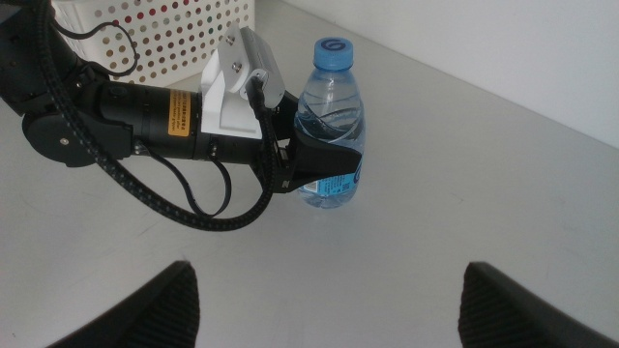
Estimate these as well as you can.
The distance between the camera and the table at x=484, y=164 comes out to 50.2 centimeters.
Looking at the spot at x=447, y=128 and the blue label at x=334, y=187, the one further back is the spot at x=447, y=128.
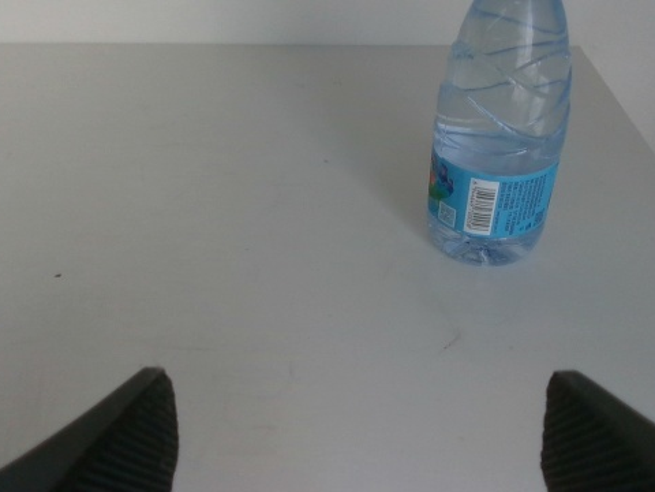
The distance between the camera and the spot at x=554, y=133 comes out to 30.0 centimeters.
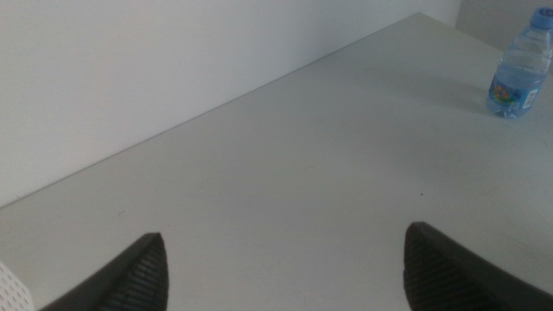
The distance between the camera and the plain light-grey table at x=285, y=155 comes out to 61.1 centimeters.
